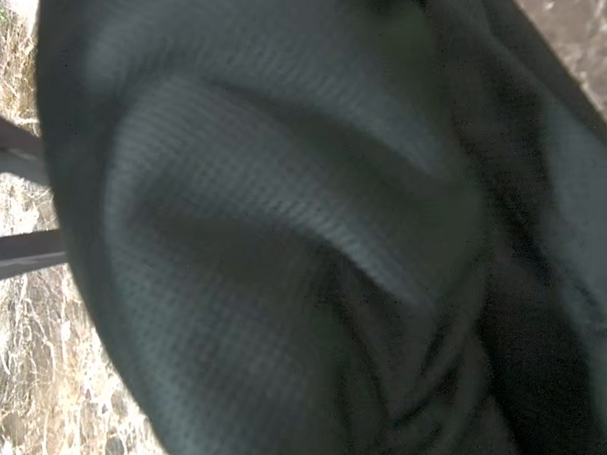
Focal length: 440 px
Prompt: camera to the surface at (59, 349) distance pls
Tell me briefly.
Response: Relative to the camera, the surface at (59, 349) sits at a depth of 21.7 centimetres.

Prompt: camera to the surface at (585, 2) distance pls
Tell me briefly.
Response: Relative to the camera, the surface at (585, 2) sits at a depth of 11.6 centimetres.

Prompt: camera to the surface at (43, 324) distance pls
Tell me briefly.
Response: Relative to the camera, the surface at (43, 324) sits at a depth of 23.0 centimetres.

Prompt: camera to the surface at (592, 311) distance pls
Tell me briefly.
Response: Relative to the camera, the surface at (592, 311) sits at a depth of 9.7 centimetres.

Prompt: camera to the surface at (572, 69) distance pls
Tell me briefly.
Response: Relative to the camera, the surface at (572, 69) sits at a depth of 11.5 centimetres.

Prompt: camera to the surface at (575, 338) distance pls
Tell me briefly.
Response: Relative to the camera, the surface at (575, 338) sits at a depth of 9.8 centimetres.

